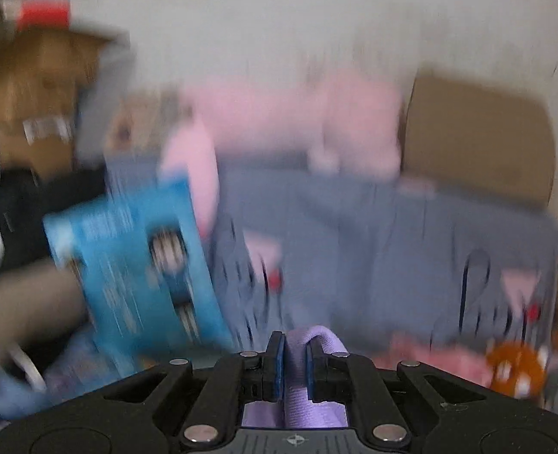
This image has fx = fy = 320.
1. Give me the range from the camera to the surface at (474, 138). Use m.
0.655m
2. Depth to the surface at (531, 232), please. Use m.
0.598m
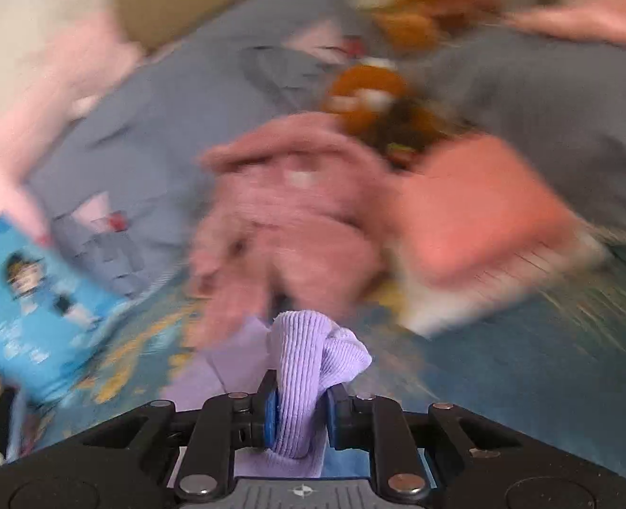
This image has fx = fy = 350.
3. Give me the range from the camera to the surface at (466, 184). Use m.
0.277m
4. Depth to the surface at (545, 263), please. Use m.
0.230m
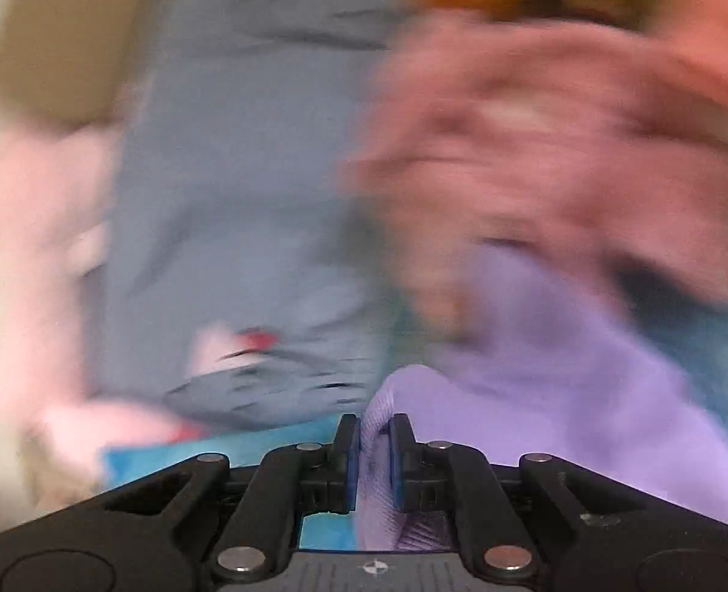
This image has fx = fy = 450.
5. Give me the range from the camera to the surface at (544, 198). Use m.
0.328m
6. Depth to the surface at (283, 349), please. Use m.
0.722m
